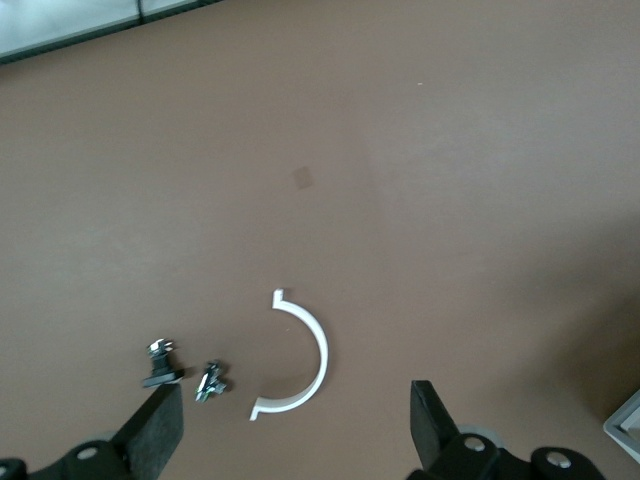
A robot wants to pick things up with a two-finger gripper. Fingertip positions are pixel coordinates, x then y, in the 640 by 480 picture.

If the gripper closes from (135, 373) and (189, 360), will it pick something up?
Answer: Yes

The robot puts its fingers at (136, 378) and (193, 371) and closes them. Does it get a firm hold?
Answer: Yes

